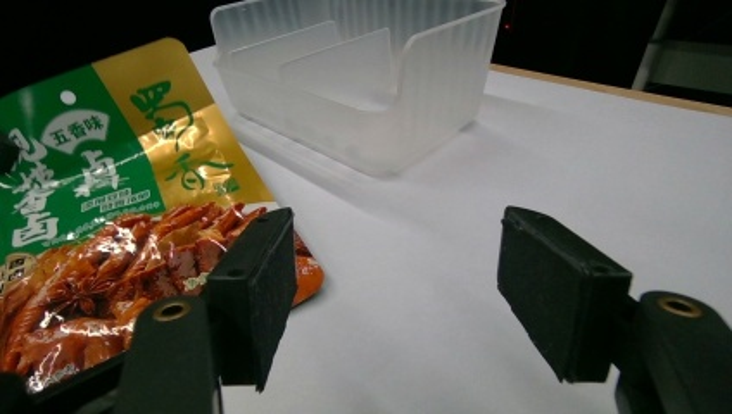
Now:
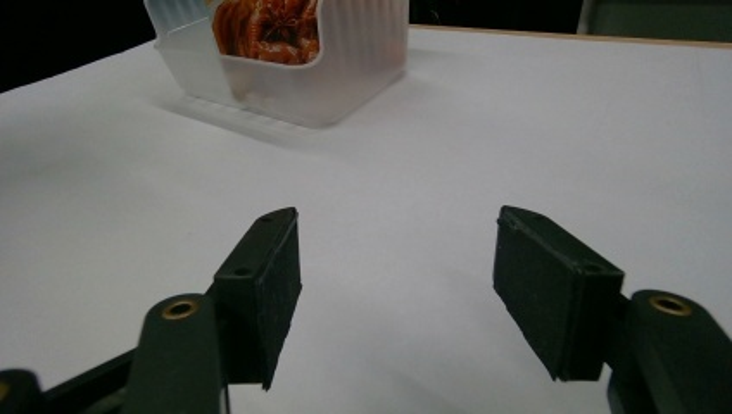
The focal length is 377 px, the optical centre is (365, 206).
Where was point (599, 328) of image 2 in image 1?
on the gripper
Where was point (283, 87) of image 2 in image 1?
[349, 129]
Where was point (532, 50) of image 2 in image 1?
[619, 114]
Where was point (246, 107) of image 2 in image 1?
[299, 139]
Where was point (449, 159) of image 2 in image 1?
hidden
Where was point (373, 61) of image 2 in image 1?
[448, 110]
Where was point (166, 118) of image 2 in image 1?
hidden
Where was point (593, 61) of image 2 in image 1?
[694, 136]
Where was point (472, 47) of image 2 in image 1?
[549, 100]
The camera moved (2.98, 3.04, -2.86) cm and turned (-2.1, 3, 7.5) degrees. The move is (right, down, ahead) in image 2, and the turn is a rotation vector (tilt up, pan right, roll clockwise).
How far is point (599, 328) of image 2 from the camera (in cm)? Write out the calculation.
Match in image 1: it moves with the camera, so can't triangulate
Estimated depth ~ 6.9 cm
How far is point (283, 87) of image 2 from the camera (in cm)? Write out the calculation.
Match in image 1: (349, 129)
Lens distortion: small
Corrected for the turn = (349, 129) rotated by (2.1, -3, -7.5) degrees = (318, 118)
Parallax in x = 318 - 283 = 35 px
Pixels from centre = 318 - 365 = -47 px
Depth = (focal length * move right - pixels from centre * move ahead) / parallax = (377 * 2.98 - (-47) * (-2.86)) / 35 = (1123.46 - 134.42) / 35 = 989.04 / 35 = 28.3 cm
